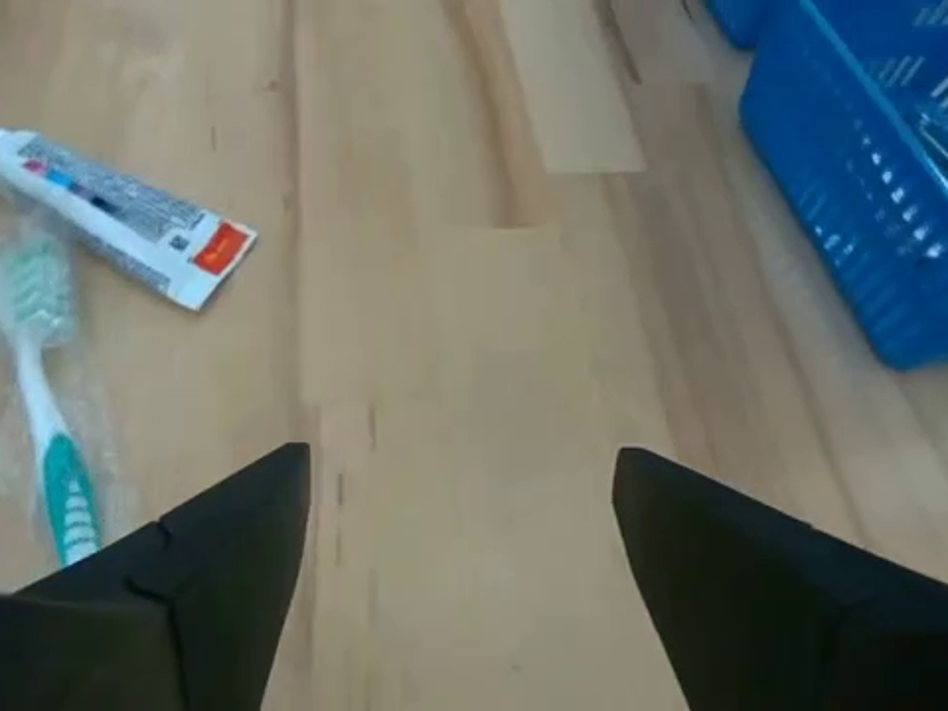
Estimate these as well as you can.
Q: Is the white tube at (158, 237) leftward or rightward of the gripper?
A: left
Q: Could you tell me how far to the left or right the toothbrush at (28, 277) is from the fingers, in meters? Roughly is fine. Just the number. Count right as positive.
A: -0.13
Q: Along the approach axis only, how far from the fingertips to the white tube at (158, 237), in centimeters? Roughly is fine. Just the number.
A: 11
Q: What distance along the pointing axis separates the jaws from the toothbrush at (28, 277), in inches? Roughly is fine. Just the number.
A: 4
